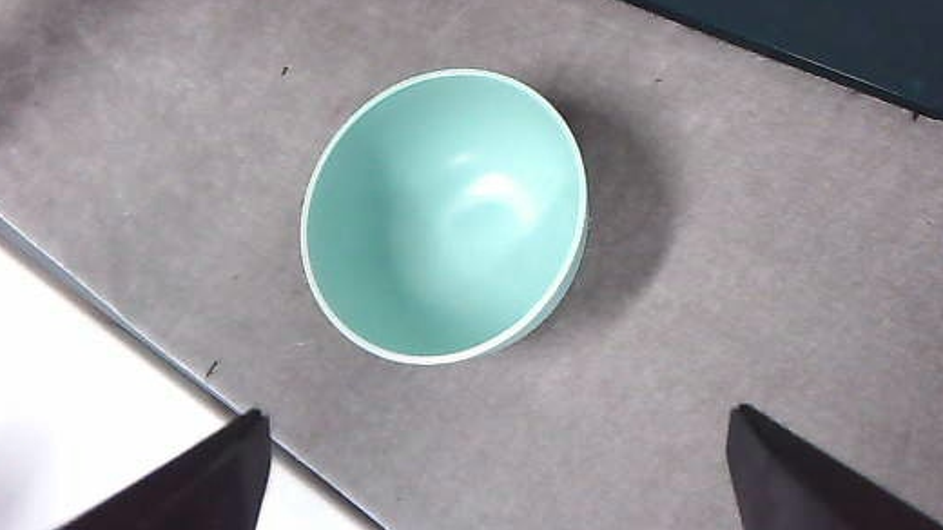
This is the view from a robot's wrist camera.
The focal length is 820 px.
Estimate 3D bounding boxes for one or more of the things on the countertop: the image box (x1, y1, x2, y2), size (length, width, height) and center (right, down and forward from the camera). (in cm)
- mint green bowl: [301, 69, 588, 365]; [11.8, 11.6, 5.0]; [-0.7, -1.5, 34.5] cm

